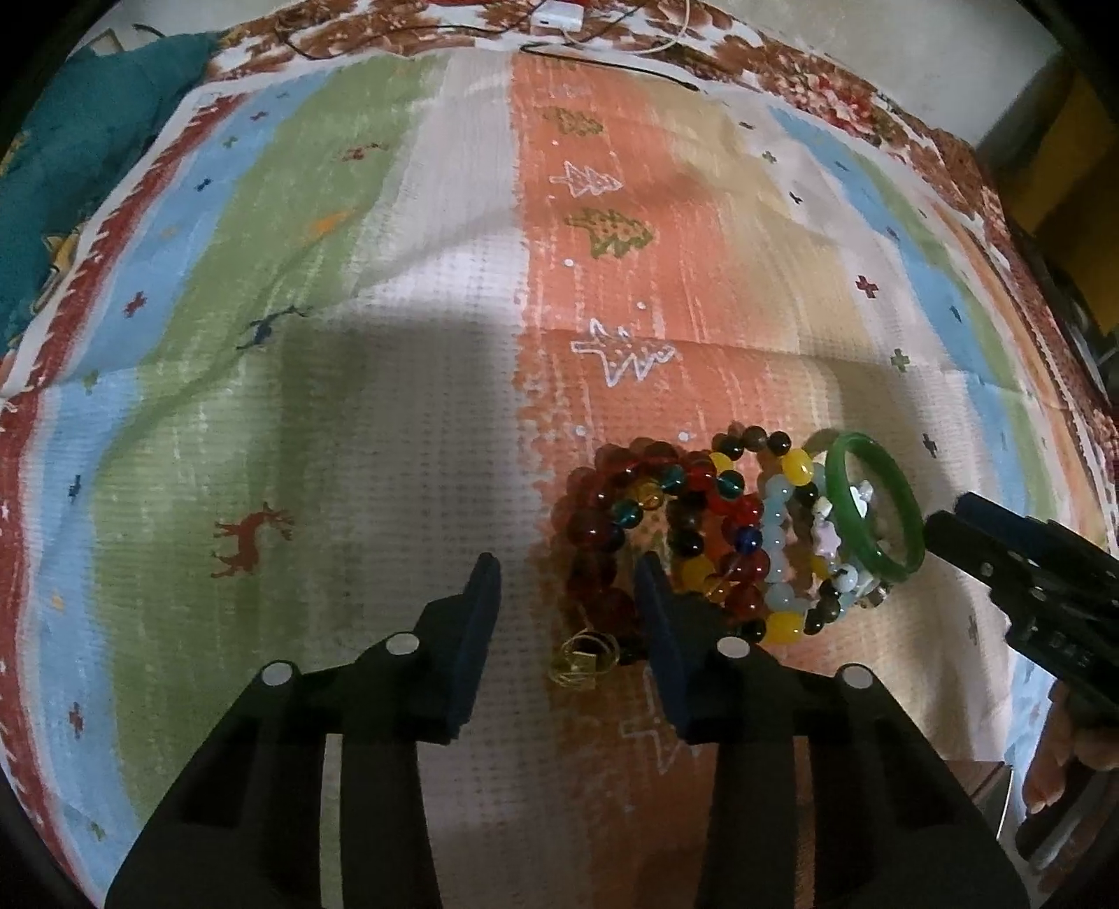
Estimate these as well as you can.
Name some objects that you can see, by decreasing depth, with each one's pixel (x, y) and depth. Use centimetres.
green jade bangle: [854, 531], 13.5 cm
beaded bracelet: [727, 544], 13.4 cm

